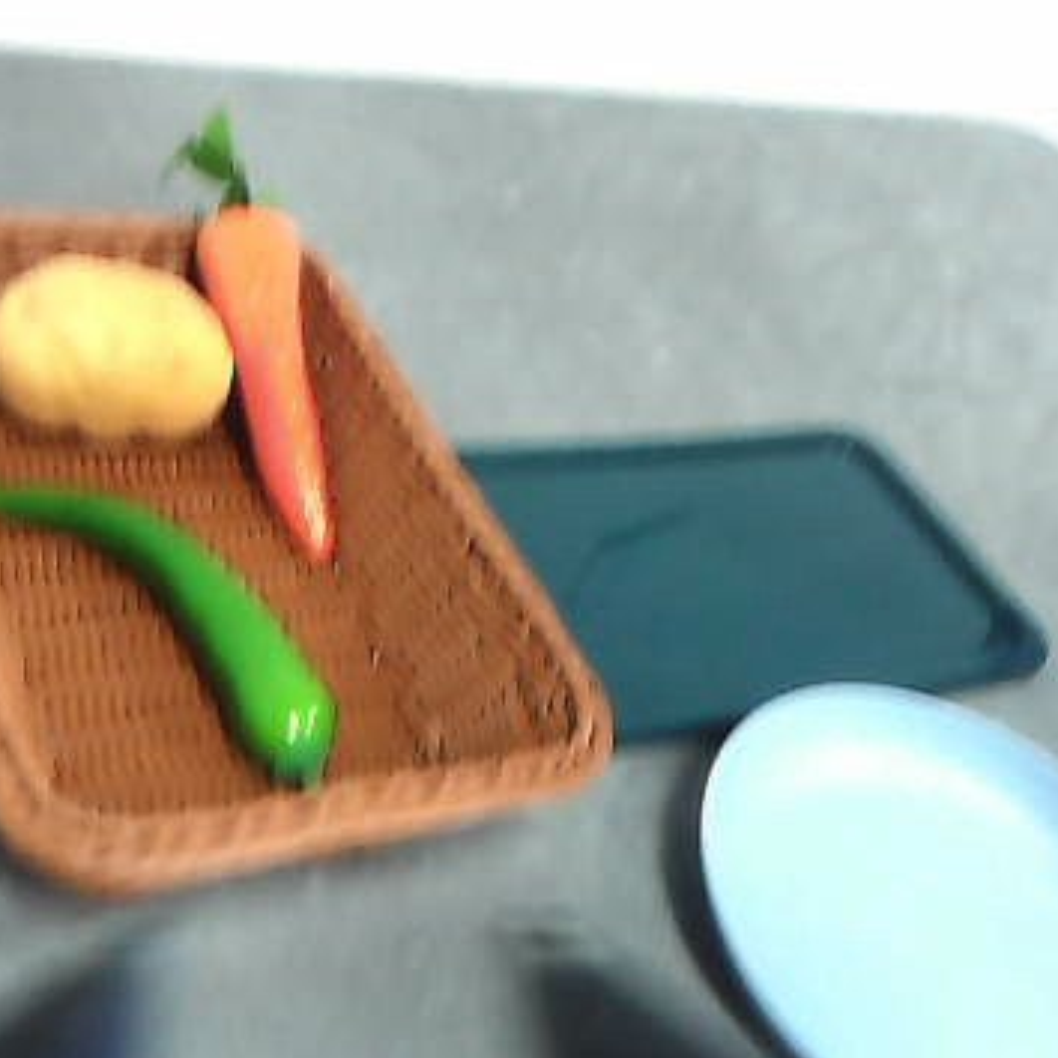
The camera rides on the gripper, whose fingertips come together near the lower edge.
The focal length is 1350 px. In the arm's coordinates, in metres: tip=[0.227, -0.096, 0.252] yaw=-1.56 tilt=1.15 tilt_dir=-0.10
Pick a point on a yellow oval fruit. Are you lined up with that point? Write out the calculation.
Yellow oval fruit: pixel (103, 348)
Going straight down, the gripper lands: below the picture
Gap right in the picture ≈ -0.044 m
Gap up in the picture ≈ 0.354 m
Picture right, in the arm's axes = (cos(yaw), sin(yaw)) = (cos(-1.56), sin(-1.56)) = (0.011, -1.000)
Picture up, in the arm's axes = (-sin(yaw), cos(yaw)) = (1.000, 0.011)
Move = gap right × picture right + gap up × picture up = -0.044 × (0.011, -1.000) + 0.354 × (1.000, 0.011) = (0.354, 0.048) m
New position = tip + move = (0.227, -0.096) + (0.354, 0.048) = (0.581, -0.048) m
Length of the move = √(0.354² + 0.048²) = 0.357 m
Lined up (within 0.02 m)? 0.357 ≥ 0.02, so no
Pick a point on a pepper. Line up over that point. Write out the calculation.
Pepper: pixel (183, 608)
Going straight down, the gripper lands: below the picture
Gap right in the picture ≈ -0.003 m
Gap up in the picture ≈ 0.266 m
Picture right, in the arm's axes = (cos(yaw), sin(yaw)) = (cos(-1.56), sin(-1.56)) = (0.011, -1.000)
Picture up, in the arm's axes = (-sin(yaw), cos(yaw)) = (1.000, 0.011)
Move = gap right × picture right + gap up × picture up = -0.003 × (0.011, -1.000) + 0.266 × (1.000, 0.011) = (0.266, 0.006) m
New position = tip + move = (0.227, -0.096) + (0.266, 0.006) = (0.493, -0.090) m
Length of the move = √(0.266² + 0.006²) = 0.266 m
Lined up before the move (within 0.02 m)? 0.266 ≥ 0.02, so no
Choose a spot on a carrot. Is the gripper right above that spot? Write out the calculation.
Carrot: pixel (267, 369)
Going straight down, the gripper lands: below the picture
Gap right in the picture ≈ 0.015 m
Gap up in the picture ≈ 0.377 m
Picture right, in the arm's axes = (cos(yaw), sin(yaw)) = (cos(-1.56), sin(-1.56)) = (0.011, -1.000)
Picture up, in the arm's axes = (-sin(yaw), cos(yaw)) = (1.000, 0.011)
Move = gap right × picture right + gap up × picture up = 0.015 × (0.011, -1.000) + 0.377 × (1.000, 0.011) = (0.377, -0.011) m
New position = tip + move = (0.227, -0.096) + (0.377, -0.011) = (0.604, -0.107) m
Length of the move = √(0.377² + (-0.011)²) = 0.377 m
Lined up (within 0.02 m)? 0.377 ≥ 0.02, so no
